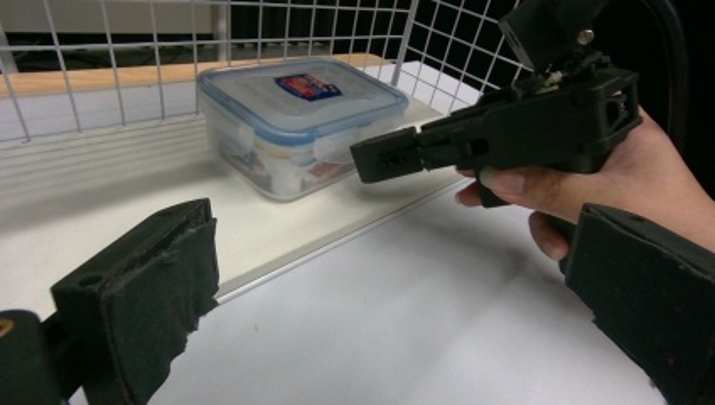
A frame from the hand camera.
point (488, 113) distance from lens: 0.164 m.
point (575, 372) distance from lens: 0.190 m.
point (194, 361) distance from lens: 0.152 m.
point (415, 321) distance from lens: 0.194 m.
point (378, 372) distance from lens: 0.167 m.
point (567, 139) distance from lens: 0.155 m.
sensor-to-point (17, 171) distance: 0.194 m.
